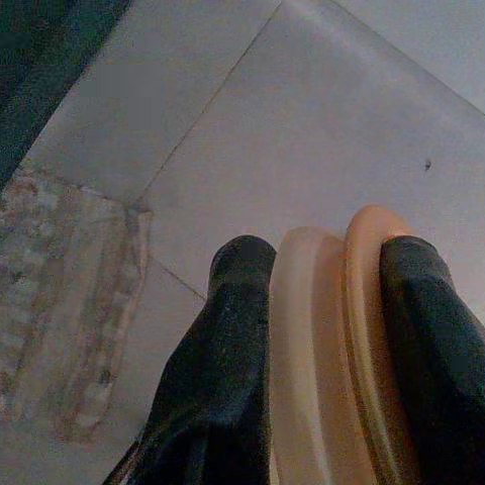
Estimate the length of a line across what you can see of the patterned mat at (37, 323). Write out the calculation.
Physical size ≈ 38.0 cm
Edges: (12, 420), (75, 186)
Apparent size = √((75 - 12)² + (420 - 186)²) = 242 px
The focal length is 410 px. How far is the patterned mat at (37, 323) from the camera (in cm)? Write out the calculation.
Depth = focal length × physical size / apparent size = 410 × 38.0 / 242 = 64.4 cm
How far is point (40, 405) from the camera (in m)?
0.634
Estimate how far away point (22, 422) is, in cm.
63.8
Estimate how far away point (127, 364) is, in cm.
64.5
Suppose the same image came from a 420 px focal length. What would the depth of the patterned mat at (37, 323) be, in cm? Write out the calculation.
Depth = focal length × physical size / apparent size = 420 × 38.0 / 242 = 66.0 cm
